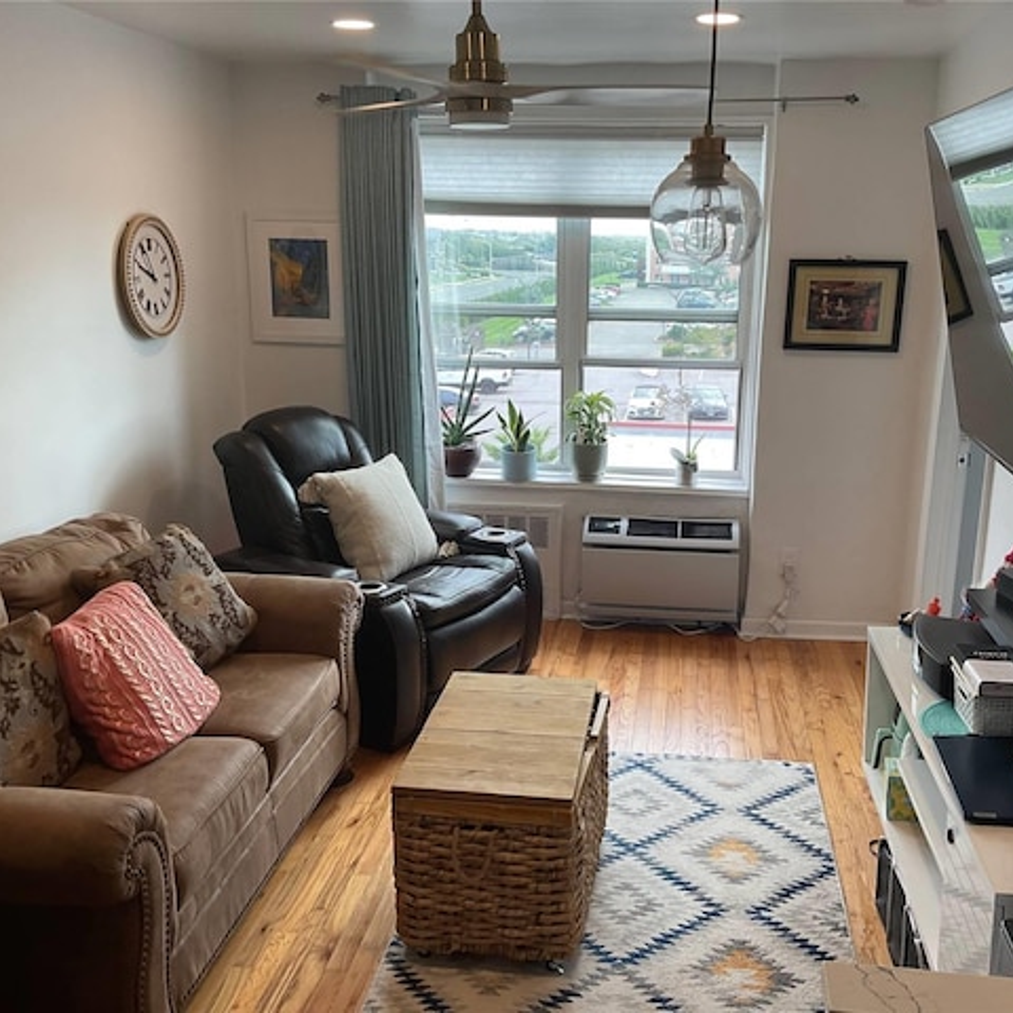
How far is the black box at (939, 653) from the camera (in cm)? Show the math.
Endpoints: (981, 624), (924, 683)
True size ≈ 20.9 cm
Size in the image = √((981 − 924)² + (683 − 624)²) = 82 px
Focal length ≈ 1030 px
Depth = focal length × true size / size in the image = 1030 × 20.9 / 82 = 262.5 cm
